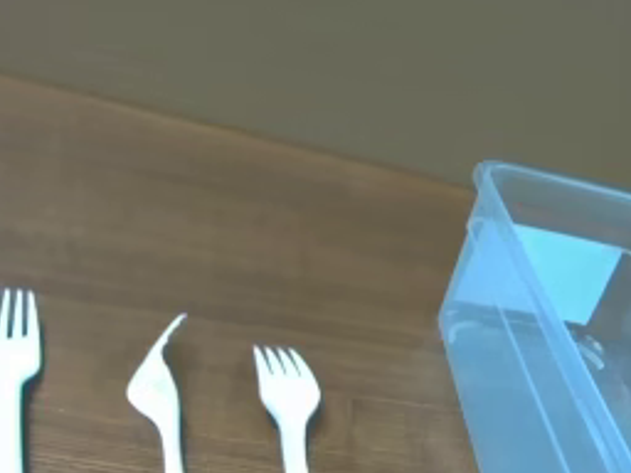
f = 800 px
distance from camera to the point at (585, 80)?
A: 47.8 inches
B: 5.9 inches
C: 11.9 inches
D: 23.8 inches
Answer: D
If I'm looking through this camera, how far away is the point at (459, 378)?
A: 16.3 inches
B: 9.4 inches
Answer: A
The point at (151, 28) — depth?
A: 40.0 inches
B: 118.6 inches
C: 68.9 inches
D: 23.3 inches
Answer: D
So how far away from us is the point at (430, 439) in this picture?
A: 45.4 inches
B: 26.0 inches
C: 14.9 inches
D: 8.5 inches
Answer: C
